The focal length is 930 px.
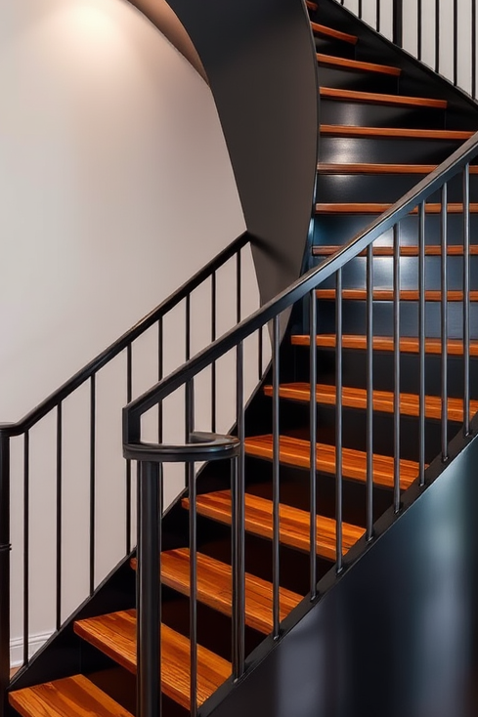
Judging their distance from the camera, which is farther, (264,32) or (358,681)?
(264,32)

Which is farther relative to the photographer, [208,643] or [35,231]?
[35,231]

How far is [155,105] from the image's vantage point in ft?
13.9

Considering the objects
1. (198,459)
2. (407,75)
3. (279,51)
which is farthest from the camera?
(407,75)

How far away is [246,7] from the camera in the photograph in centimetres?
356

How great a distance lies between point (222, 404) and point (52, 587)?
116 centimetres

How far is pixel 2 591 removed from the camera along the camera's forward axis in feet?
10.3

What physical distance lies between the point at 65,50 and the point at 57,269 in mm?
956

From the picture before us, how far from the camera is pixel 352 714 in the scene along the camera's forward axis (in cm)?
230

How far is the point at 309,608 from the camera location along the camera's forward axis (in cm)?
227

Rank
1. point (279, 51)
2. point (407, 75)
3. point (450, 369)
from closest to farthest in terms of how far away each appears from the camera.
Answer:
point (450, 369) → point (279, 51) → point (407, 75)

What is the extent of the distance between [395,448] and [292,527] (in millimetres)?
553

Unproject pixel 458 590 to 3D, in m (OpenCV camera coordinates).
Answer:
(0.56, 0.59, 2.43)

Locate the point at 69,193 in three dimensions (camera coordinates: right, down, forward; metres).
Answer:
(-0.74, -0.72, 4.01)

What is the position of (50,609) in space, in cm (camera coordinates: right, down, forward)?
(-81, 107, 409)

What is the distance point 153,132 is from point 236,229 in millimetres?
635

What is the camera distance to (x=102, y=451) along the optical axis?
416cm

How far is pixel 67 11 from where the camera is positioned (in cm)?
394

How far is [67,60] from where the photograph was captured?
3.96m

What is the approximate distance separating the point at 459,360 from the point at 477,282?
51cm

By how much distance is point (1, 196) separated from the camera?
12.6 ft

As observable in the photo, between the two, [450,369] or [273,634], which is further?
[450,369]

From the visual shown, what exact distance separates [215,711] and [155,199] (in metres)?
2.58
